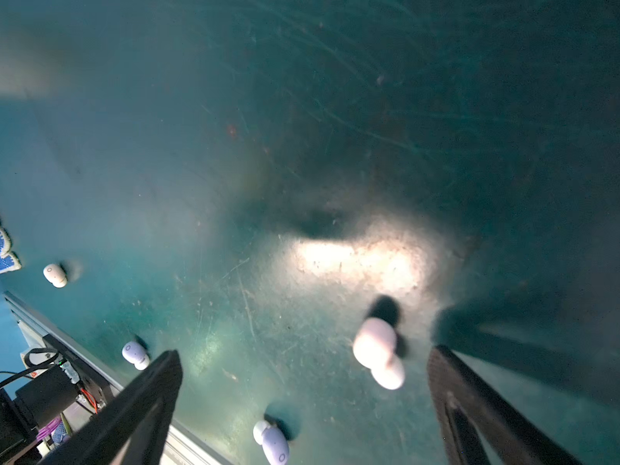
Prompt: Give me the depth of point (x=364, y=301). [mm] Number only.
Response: 116

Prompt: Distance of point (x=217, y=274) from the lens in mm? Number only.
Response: 158

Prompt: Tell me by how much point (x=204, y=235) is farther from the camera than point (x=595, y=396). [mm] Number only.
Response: 60

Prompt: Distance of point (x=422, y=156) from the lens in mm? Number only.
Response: 85

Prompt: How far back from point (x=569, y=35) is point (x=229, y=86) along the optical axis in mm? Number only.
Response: 45

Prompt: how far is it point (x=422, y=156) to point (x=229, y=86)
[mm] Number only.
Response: 82

